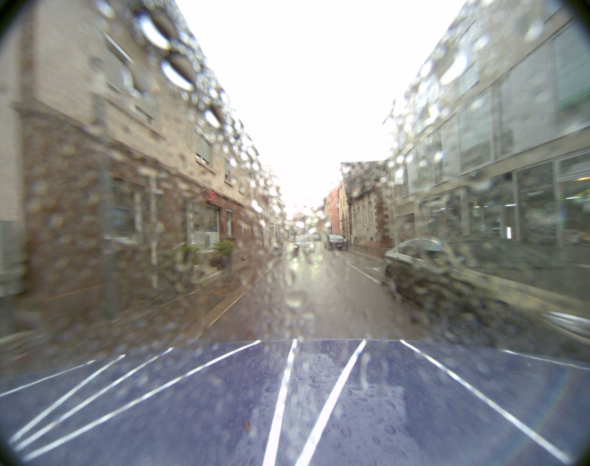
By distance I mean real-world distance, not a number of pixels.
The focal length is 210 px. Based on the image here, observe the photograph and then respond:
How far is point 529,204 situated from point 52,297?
36.2 ft

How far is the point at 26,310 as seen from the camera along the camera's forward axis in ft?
9.79

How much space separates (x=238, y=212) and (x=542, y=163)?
12.1m

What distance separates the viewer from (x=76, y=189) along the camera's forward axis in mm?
3581

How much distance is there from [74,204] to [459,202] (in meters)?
11.9

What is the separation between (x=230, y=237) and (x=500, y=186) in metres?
11.4

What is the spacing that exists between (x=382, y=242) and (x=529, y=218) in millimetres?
12308

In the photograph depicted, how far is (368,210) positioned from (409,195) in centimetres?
809

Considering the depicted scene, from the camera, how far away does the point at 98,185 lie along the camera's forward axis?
346cm

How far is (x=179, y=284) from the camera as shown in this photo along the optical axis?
520 cm

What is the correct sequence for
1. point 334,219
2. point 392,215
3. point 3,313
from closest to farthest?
point 3,313, point 392,215, point 334,219

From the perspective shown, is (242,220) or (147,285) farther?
(242,220)

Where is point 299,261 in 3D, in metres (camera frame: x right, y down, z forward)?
(0.23, 1.65, 13.09)

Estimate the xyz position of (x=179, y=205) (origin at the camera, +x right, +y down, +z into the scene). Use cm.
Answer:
(-416, -106, 736)

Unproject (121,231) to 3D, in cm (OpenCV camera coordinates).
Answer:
(-393, -9, 466)

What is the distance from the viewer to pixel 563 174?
524cm

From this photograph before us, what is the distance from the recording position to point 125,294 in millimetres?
4382

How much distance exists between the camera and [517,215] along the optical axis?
6.32 meters

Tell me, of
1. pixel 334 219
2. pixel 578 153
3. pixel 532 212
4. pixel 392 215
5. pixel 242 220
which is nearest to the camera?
pixel 578 153

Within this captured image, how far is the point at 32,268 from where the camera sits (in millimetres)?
2977

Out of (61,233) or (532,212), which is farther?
(532,212)

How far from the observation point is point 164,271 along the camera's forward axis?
5.68 metres

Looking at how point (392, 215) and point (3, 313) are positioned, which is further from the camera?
point (392, 215)
